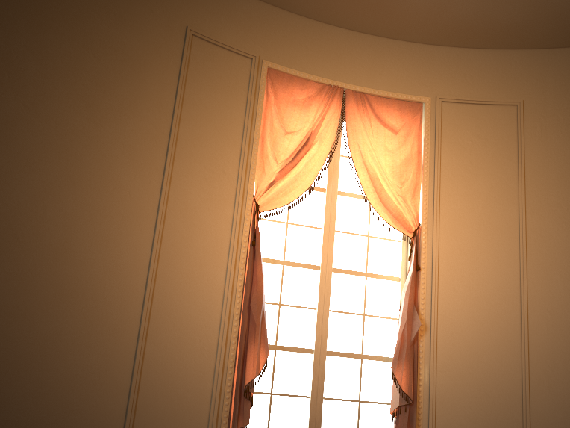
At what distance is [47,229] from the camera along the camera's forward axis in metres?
3.86

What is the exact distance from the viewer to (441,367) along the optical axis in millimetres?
4623

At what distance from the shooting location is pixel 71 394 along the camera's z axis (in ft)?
12.4

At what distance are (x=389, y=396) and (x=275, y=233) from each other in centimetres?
147

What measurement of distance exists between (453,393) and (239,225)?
191 centimetres

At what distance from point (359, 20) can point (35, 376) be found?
11.4 feet

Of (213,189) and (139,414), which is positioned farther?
(213,189)

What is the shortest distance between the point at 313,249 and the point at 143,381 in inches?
63.2

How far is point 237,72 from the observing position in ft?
16.2

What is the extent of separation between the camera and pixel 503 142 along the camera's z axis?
5141 mm

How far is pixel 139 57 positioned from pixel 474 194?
8.64ft

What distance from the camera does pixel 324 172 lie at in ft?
17.1

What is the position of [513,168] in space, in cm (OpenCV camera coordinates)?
(179, -36, 506)

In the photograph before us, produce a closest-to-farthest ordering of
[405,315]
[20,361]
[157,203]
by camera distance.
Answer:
[20,361] < [157,203] < [405,315]

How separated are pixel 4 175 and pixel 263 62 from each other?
2.10 m

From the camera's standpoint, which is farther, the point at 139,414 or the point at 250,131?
the point at 250,131

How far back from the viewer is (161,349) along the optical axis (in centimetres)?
415

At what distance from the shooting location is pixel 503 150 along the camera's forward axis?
16.8ft

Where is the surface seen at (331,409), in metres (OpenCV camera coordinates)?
(0.33, 1.39, 4.67)

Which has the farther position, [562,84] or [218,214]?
[562,84]

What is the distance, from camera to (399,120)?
17.3 feet

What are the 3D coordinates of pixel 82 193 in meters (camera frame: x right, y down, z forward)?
(-1.19, -0.12, 4.05)

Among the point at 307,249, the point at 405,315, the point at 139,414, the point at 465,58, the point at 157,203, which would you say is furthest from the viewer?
the point at 465,58
